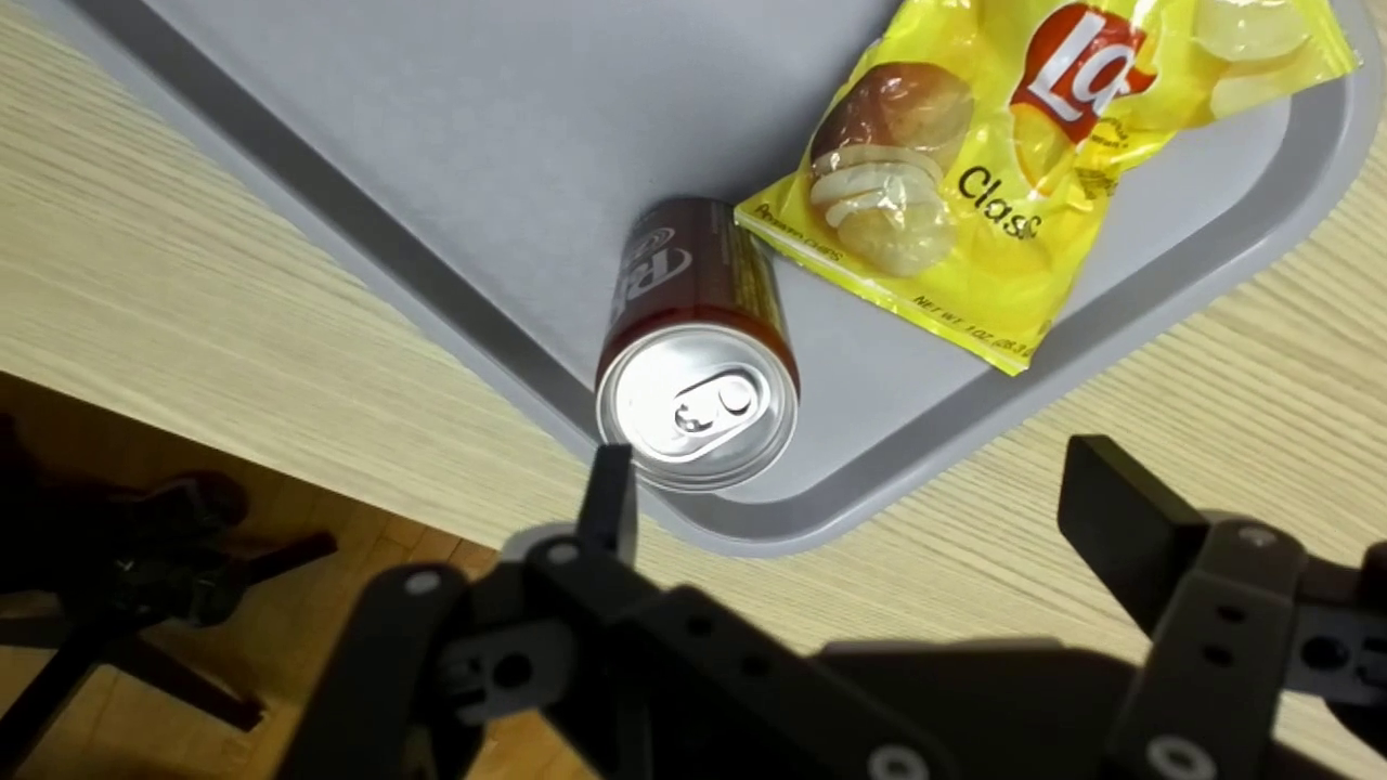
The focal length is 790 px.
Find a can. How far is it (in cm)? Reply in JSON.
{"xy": [696, 366], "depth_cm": 20.6}
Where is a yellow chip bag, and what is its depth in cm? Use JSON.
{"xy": [1013, 99], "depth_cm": 23.0}
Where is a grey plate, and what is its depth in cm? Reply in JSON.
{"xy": [464, 133], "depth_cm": 27.7}
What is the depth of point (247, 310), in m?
0.315
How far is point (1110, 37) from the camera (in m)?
0.206
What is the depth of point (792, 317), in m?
0.315
